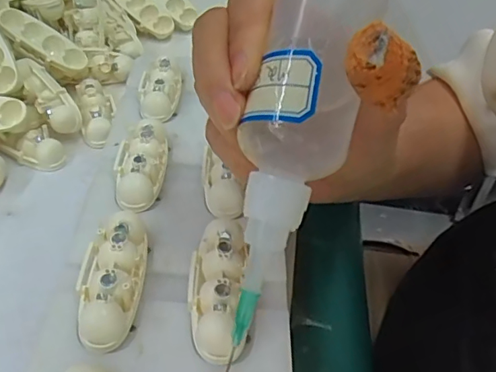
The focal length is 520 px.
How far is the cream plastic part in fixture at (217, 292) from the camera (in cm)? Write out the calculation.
Edges: (226, 219), (204, 360)
Actual size ≈ 5.9 cm
Size in the image = sqrt((226 - 204)^2 + (360 - 219)^2) = 143 px
Distance = focal length * actual size / size in the image = 520 * 5.9 / 143 = 21.5 cm
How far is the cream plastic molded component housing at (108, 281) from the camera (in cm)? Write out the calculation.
Edges: (127, 210), (92, 350)
Actual size ≈ 6.1 cm
Size in the image = sqrt((127 - 92)^2 + (350 - 210)^2) = 144 px
Distance = focal length * actual size / size in the image = 520 * 6.1 / 144 = 22.0 cm
